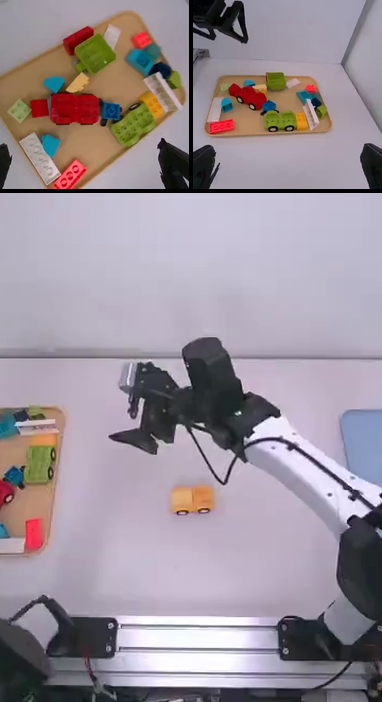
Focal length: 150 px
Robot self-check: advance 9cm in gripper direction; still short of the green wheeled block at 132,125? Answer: Yes.
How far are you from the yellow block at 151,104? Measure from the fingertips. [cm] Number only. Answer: 29.0
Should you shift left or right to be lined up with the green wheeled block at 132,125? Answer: right
